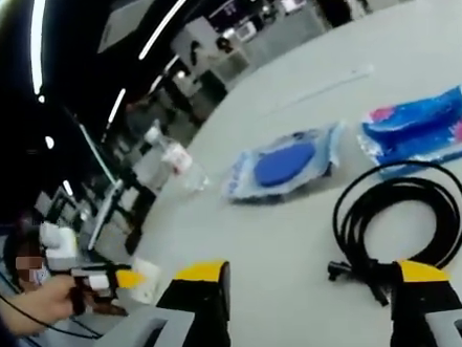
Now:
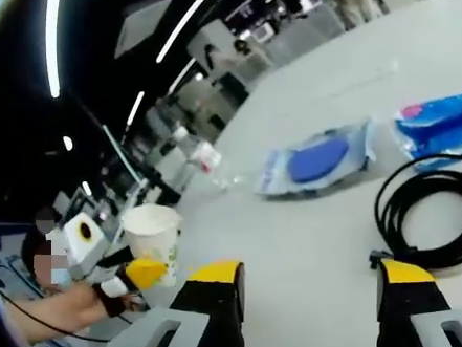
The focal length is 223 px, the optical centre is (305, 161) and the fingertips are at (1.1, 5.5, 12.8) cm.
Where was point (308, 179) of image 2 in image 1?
[273, 184]
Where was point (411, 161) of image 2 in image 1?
[376, 168]
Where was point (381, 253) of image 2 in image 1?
[340, 264]
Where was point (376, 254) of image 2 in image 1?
[335, 265]
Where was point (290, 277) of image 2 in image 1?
[252, 284]
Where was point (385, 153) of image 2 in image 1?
[349, 158]
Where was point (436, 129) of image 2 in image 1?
[405, 133]
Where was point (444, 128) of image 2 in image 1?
[414, 132]
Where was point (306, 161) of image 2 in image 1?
[271, 165]
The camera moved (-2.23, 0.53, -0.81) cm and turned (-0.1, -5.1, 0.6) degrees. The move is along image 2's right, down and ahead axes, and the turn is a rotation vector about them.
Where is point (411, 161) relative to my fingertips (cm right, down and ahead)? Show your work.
In image 1: (376, 168)
Lens distortion: too large to triangulate
Estimated depth ≈ 19.9 cm
Right of the camera ≈ 10.2 cm
Down from the camera ≈ 0.0 cm
From the fingertips = (right, down, depth) − fingertips = (10.2, 0.0, 19.9) − (1.1, 5.5, 12.8) = (9.1, -5.5, 7.1) cm
If I closed now, would that point be between the fingertips? no
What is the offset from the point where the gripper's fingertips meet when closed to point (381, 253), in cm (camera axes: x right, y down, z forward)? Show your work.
In image 1: (340, 264)
Lens distortion: too large to triangulate
Estimated depth ≈ 17.8 cm
Right of the camera ≈ 6.8 cm
Down from the camera ≈ 8.1 cm
From the fingertips = (right, down, depth) − fingertips = (6.8, 8.1, 17.8) − (1.1, 5.5, 12.8) = (5.7, 2.6, 5.0) cm
If I closed now, would that point be between the fingertips? no
